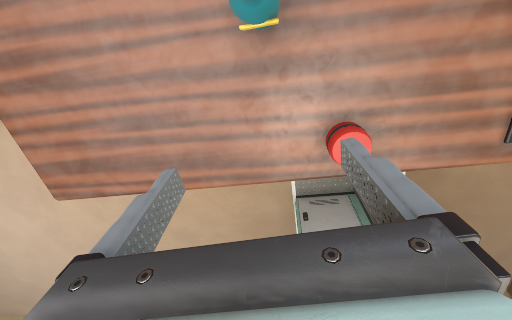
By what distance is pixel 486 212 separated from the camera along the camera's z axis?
136.9 cm

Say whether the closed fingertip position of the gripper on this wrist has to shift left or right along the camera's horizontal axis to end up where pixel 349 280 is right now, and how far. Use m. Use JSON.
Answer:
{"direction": "right", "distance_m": 0.019}

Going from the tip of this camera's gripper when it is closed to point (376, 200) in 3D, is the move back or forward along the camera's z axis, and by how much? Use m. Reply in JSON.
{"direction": "back", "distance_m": 0.053}

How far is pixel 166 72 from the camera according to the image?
0.407 metres

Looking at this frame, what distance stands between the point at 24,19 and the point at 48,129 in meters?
0.209

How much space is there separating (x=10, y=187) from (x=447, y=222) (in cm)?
247.4

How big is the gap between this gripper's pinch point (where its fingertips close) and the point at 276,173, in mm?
333

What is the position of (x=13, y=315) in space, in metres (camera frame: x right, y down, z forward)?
(-2.798, 1.794, 2.567)

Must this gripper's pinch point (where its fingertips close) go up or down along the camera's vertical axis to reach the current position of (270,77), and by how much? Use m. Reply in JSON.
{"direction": "up", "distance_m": 0.151}

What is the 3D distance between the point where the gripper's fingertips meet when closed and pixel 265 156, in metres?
0.314

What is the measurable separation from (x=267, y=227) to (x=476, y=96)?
54.52 inches

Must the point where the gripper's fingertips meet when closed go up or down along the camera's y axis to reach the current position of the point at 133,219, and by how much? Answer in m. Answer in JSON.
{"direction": "down", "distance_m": 0.024}

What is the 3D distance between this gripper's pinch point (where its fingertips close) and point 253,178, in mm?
342

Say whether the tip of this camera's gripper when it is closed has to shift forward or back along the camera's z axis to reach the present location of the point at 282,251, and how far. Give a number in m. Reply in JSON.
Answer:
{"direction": "back", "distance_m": 0.093}

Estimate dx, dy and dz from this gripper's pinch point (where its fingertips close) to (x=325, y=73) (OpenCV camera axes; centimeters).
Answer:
(11.8, -15.4, 23.0)

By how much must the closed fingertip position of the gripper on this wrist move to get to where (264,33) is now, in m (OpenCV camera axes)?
(0.013, -0.212, 0.212)

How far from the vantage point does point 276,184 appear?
142.2cm

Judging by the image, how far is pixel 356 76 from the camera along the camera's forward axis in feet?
1.247

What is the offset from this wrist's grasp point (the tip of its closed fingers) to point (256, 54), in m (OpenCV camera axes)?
(0.000, -0.185, 0.227)

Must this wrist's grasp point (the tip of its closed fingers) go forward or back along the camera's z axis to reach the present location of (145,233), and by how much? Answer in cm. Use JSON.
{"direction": "back", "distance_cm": 4.3}
